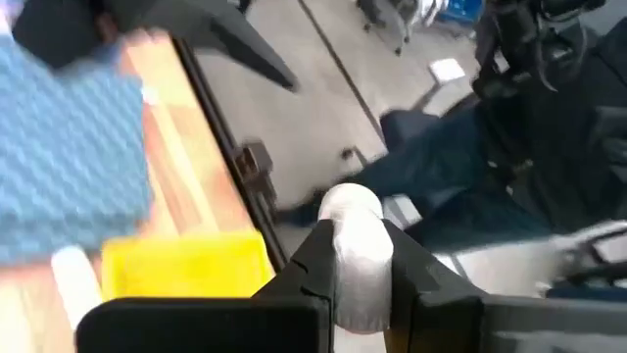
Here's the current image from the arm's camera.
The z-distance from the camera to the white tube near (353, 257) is 0.079 metres.
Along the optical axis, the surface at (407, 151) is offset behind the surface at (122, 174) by 0.419 metres.
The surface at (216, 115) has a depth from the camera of 0.493 metres.
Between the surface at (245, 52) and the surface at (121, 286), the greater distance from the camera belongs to the surface at (121, 286).
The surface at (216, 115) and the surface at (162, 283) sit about 0.259 metres from each other.
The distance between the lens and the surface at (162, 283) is 0.353 metres.
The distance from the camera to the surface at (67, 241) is 0.311 metres.
